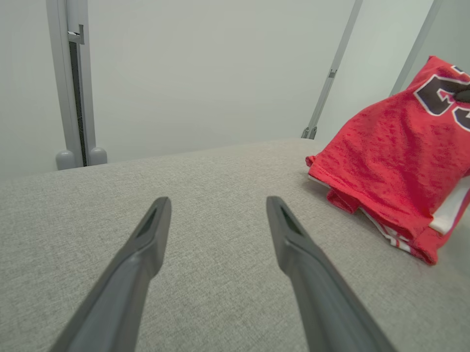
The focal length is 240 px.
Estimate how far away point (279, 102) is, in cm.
96.2
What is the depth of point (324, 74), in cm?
105.2
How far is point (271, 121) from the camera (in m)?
0.993
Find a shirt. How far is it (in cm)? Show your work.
Position in the image: (400, 166)
Endpoints: (367, 215), (469, 75)
Size in pixels = sqrt((469 - 367)^2 + (215 - 75)^2) = 173 px
Physical size: about 18.9 cm
Distance from the camera = focal length * physical size / size in pixels = 240 * 18.9 / 173 = 26.2 cm
